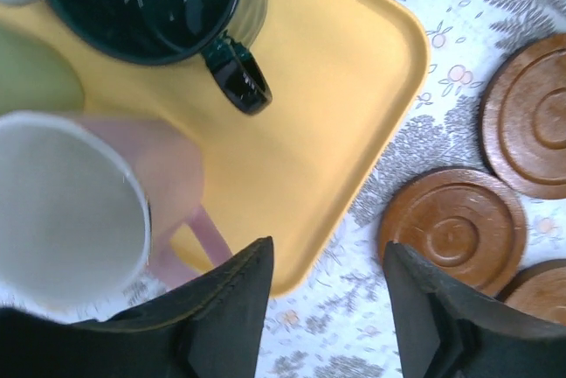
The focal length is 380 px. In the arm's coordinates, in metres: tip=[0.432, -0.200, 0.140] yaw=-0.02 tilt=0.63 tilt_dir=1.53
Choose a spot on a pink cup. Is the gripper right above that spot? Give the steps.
Pink cup: at (84, 185)
Spot straight below the gripper: (329, 190)
Offset right in the picture ≈ -0.104 m
Offset up in the picture ≈ 0.024 m
Picture right, in the arm's axes = (cos(yaw), sin(yaw)) = (cos(-0.02), sin(-0.02)) = (1.000, -0.020)
Picture up, in the arm's axes = (-sin(yaw), cos(yaw)) = (0.020, 1.000)
Move = offset right * picture right + offset up * picture up = -0.104 * (1.000, -0.020) + 0.024 * (0.020, 1.000) = (-0.104, 0.026) m
New position = tip + move = (0.432, -0.200) + (-0.104, 0.026) = (0.328, -0.174) m
Length of the move = sqrt((-0.104)^2 + 0.026^2) = 0.107 m
Lined up (within 0.02 m)? 0.107 >= 0.02, so no
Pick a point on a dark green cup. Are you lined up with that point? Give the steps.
Dark green cup: at (179, 25)
Spot straight below the gripper: (329, 190)
Offset right in the picture ≈ -0.090 m
Offset up in the picture ≈ 0.104 m
Picture right, in the arm's axes = (cos(yaw), sin(yaw)) = (cos(-0.02), sin(-0.02)) = (1.000, -0.020)
Picture up, in the arm's axes = (-sin(yaw), cos(yaw)) = (0.020, 1.000)
Move = offset right * picture right + offset up * picture up = -0.090 * (1.000, -0.020) + 0.104 * (0.020, 1.000) = (-0.088, 0.106) m
New position = tip + move = (0.432, -0.200) + (-0.088, 0.106) = (0.344, -0.094) m
Length of the move = sqrt((-0.088)^2 + 0.106^2) = 0.138 m
Lined up (within 0.02 m)? 0.138 >= 0.02, so no
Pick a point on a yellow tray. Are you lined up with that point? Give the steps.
Yellow tray: at (341, 43)
Spot straight below the gripper: (329, 190)
Offset right in the picture ≈ 0.008 m
Offset up in the picture ≈ 0.097 m
Picture right, in the arm's axes = (cos(yaw), sin(yaw)) = (cos(-0.02), sin(-0.02)) = (1.000, -0.020)
Picture up, in the arm's axes = (-sin(yaw), cos(yaw)) = (0.020, 1.000)
Move = offset right * picture right + offset up * picture up = 0.008 * (1.000, -0.020) + 0.097 * (0.020, 1.000) = (0.010, 0.097) m
New position = tip + move = (0.432, -0.200) + (0.010, 0.097) = (0.442, -0.103) m
Length of the move = sqrt(0.010^2 + 0.097^2) = 0.098 m
Lined up (within 0.02 m)? 0.098 >= 0.02, so no
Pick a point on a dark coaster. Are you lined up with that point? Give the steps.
Dark coaster: at (454, 215)
Spot straight below the gripper: (329, 190)
Offset right in the picture ≈ 0.090 m
Offset up in the picture ≈ -0.018 m
Picture right, in the arm's axes = (cos(yaw), sin(yaw)) = (cos(-0.02), sin(-0.02)) = (1.000, -0.020)
Picture up, in the arm's axes = (-sin(yaw), cos(yaw)) = (0.020, 1.000)
Move = offset right * picture right + offset up * picture up = 0.090 * (1.000, -0.020) + (-0.018) * (0.020, 1.000) = (0.090, -0.020) m
New position = tip + move = (0.432, -0.200) + (0.090, -0.020) = (0.522, -0.220) m
Length of the move = sqrt(0.090^2 + (-0.020)^2) = 0.092 m
Lined up (within 0.02 m)? 0.092 >= 0.02, so no
